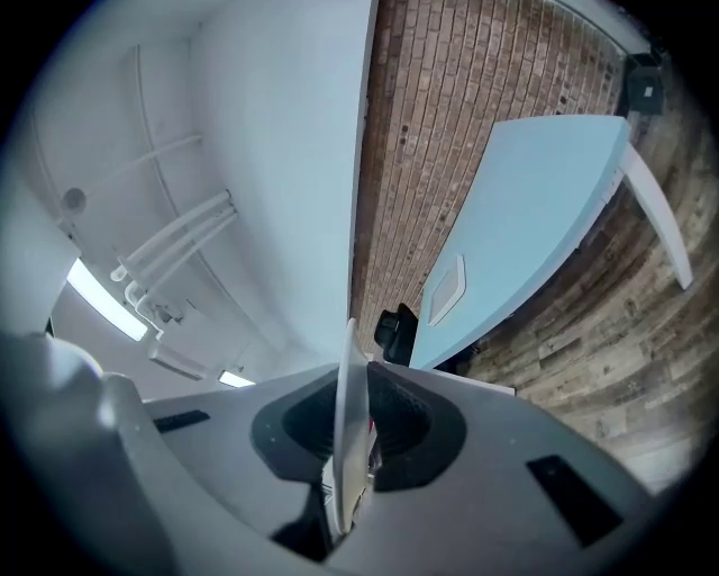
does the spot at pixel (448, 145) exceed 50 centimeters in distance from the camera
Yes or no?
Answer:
Yes
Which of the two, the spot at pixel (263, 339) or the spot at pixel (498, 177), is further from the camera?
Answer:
The spot at pixel (263, 339)
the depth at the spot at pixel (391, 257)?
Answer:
Approximately 142.4 centimeters
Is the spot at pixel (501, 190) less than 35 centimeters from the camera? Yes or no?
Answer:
No
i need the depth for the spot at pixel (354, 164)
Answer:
Approximately 87.3 centimeters
